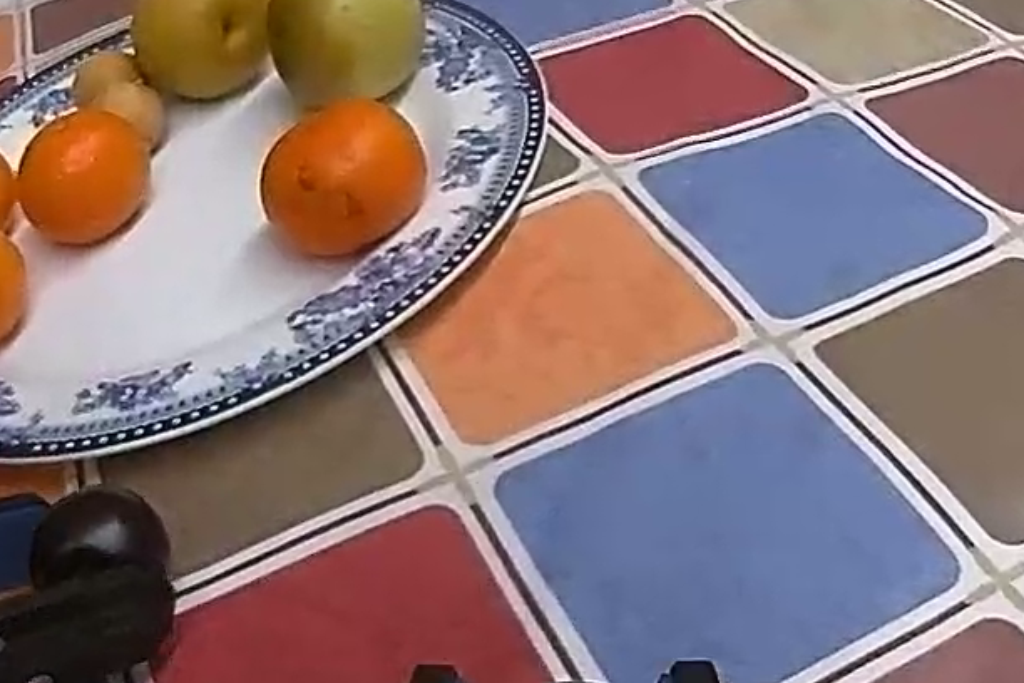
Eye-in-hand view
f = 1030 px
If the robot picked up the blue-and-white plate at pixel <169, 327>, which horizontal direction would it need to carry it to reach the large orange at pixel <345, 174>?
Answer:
right
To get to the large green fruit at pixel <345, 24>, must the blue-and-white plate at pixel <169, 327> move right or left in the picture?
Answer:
right
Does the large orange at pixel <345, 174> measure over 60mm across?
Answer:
no
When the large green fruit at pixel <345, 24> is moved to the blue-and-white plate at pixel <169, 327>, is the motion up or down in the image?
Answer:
down
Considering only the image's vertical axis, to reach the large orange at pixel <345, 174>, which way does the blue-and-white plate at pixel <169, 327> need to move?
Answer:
up
